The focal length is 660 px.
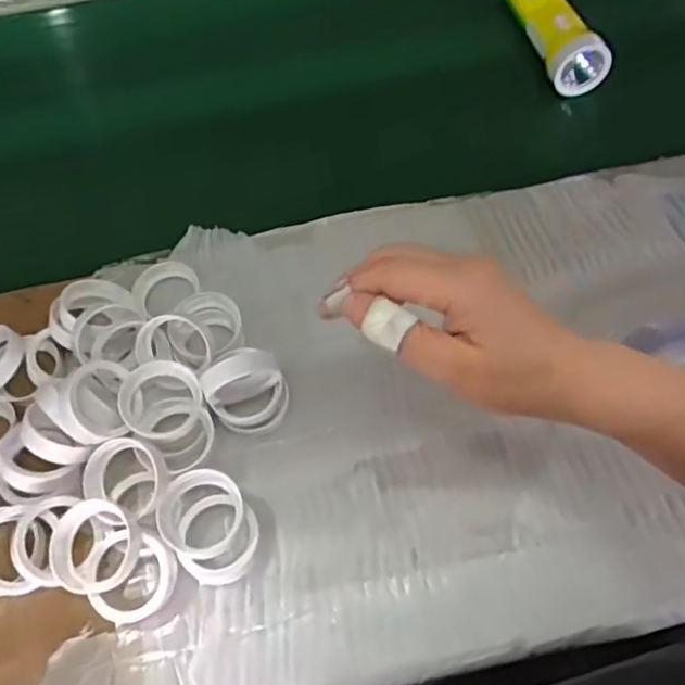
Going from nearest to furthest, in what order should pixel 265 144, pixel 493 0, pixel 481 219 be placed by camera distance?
pixel 481 219, pixel 493 0, pixel 265 144

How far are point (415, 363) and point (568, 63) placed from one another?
0.426 meters

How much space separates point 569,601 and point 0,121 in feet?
3.233

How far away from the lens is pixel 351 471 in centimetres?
45.6

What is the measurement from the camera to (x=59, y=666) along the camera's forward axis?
0.398 meters

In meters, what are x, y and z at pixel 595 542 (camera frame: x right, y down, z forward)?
(0.159, 0.125, 0.424)

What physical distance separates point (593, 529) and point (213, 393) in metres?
0.260

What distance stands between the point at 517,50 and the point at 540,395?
50.0 centimetres

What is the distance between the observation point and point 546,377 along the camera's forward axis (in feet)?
1.050

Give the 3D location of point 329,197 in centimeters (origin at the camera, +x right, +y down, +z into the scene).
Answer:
(-2.0, -22.1, 99.1)

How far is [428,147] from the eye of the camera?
2.782ft

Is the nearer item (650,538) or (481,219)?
(650,538)

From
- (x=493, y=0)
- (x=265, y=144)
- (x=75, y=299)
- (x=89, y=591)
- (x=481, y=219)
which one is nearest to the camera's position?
(x=89, y=591)

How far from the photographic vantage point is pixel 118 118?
1.007m

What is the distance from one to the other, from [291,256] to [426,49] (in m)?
0.407

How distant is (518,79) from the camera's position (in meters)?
0.694

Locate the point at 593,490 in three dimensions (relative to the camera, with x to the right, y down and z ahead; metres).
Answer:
(0.164, 0.096, 0.440)

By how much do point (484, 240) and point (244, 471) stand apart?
262mm

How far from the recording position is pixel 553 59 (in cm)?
60.6

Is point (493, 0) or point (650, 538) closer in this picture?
point (650, 538)

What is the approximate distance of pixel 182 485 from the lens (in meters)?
0.430

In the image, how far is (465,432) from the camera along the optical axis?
460 mm

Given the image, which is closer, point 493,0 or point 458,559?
point 458,559
